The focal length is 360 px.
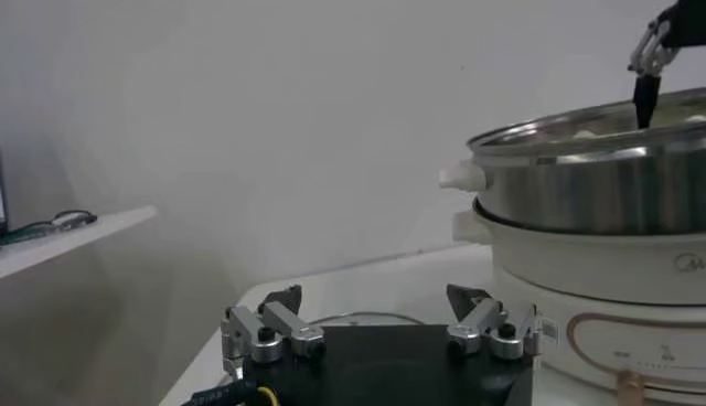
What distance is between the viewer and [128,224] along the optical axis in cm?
53.9

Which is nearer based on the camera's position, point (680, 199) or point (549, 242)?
point (680, 199)

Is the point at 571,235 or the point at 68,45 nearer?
the point at 571,235

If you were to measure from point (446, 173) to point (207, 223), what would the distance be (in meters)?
0.532

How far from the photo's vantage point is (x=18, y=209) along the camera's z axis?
0.749 meters

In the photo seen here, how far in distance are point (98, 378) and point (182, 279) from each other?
1.126ft

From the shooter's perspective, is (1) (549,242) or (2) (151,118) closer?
(1) (549,242)

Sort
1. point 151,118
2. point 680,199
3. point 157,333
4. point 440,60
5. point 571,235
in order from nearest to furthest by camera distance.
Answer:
point 680,199 → point 571,235 → point 440,60 → point 151,118 → point 157,333

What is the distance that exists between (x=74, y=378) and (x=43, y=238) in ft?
1.805

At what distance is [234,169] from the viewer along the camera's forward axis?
2.310 feet

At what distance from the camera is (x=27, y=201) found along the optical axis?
74.5cm

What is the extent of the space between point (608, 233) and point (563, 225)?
0.030 metres

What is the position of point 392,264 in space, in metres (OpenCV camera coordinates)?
(0.068, 0.110, 0.691)

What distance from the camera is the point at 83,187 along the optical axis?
73.1cm

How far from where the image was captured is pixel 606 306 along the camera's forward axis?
0.903 ft

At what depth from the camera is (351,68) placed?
0.650 m

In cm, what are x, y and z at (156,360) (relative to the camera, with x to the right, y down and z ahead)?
(-45.3, 34.7, 81.2)

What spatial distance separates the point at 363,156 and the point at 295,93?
0.170 m

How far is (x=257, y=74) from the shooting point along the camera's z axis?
662 millimetres

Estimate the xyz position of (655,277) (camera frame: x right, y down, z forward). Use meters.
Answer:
(0.208, 0.049, 0.250)

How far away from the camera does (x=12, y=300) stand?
80.2cm

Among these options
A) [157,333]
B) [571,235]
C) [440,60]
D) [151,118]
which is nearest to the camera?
[571,235]

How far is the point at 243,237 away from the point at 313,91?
0.321 meters
